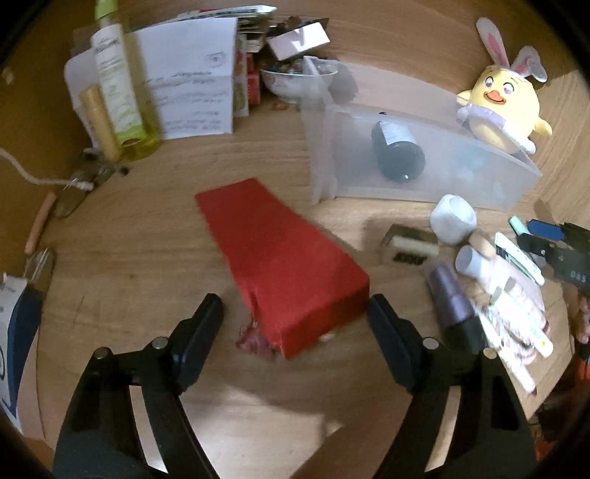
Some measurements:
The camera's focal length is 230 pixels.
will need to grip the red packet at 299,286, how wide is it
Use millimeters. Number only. 56
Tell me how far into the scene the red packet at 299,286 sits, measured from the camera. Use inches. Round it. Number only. 4
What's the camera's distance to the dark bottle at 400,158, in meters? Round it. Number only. 0.14
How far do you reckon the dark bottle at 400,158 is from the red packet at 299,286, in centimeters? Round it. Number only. 11
